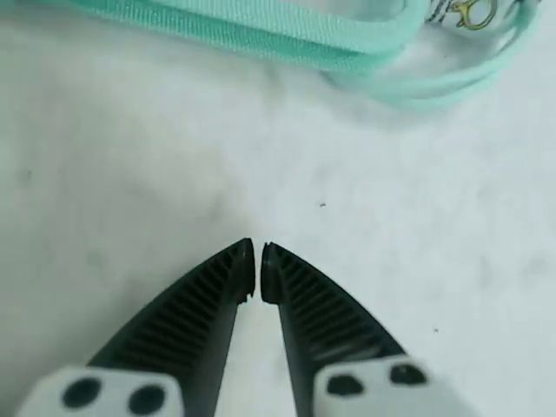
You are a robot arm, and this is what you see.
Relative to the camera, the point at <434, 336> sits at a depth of 0.156 m.
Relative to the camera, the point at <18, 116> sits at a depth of 0.148 m.
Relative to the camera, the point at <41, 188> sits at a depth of 0.146 m.
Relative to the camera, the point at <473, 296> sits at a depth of 0.161 m.
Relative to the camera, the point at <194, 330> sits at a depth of 0.096 m.
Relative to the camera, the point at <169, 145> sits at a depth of 0.156 m.
